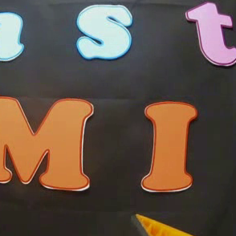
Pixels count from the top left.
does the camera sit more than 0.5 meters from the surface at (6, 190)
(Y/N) Y
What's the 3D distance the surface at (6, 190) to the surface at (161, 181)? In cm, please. Around 45.6 centimeters.
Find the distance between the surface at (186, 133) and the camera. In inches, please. Roughly 29.4 inches.
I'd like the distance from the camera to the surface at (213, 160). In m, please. Depth: 0.737 meters.
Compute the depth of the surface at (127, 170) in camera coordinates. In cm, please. Somewhere near 72.7 centimeters.
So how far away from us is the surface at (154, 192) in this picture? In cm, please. About 71.9 centimeters.
